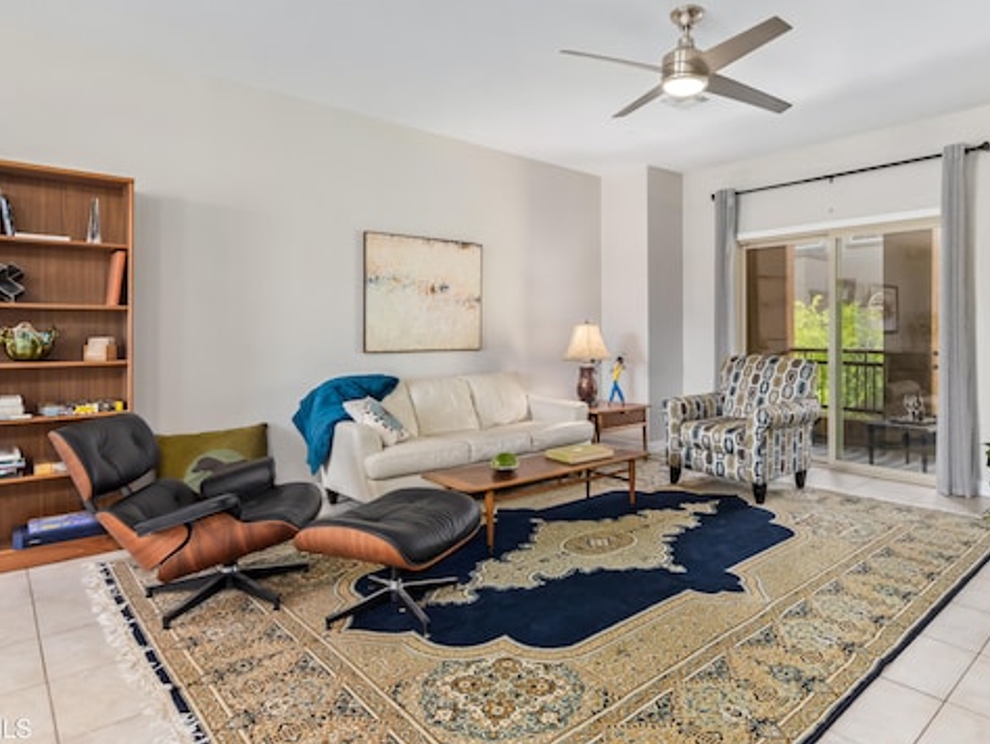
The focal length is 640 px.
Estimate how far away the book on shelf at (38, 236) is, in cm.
335.5
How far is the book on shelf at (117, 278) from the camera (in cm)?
356.2
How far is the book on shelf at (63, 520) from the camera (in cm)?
340.4
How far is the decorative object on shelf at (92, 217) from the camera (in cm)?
359.7
